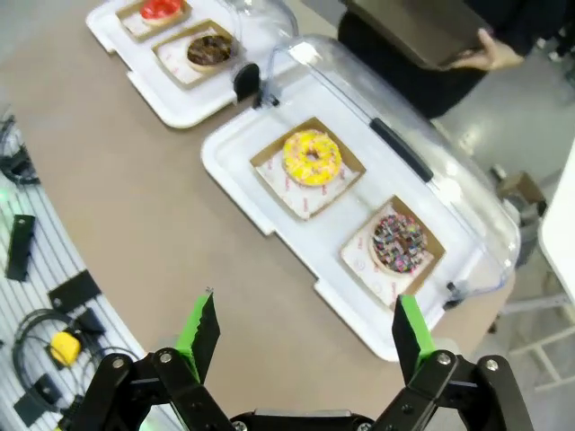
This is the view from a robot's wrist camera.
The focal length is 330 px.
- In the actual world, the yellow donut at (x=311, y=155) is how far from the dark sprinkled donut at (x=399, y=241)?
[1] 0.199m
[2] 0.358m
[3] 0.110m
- [1]
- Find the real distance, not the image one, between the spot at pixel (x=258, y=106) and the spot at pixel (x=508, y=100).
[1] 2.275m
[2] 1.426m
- [1]
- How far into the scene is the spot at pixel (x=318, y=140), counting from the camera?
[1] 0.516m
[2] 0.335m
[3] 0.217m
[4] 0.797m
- [1]
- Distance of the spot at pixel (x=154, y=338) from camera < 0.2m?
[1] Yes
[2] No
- [2]
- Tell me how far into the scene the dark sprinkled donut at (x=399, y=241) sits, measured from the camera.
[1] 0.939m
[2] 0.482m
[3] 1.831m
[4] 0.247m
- [2]
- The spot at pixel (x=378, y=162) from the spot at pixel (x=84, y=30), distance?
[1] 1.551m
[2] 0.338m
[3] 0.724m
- [3]
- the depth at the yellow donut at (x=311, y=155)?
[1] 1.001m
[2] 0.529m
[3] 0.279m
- [2]
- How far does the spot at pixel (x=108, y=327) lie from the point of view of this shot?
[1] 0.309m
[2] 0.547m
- [2]
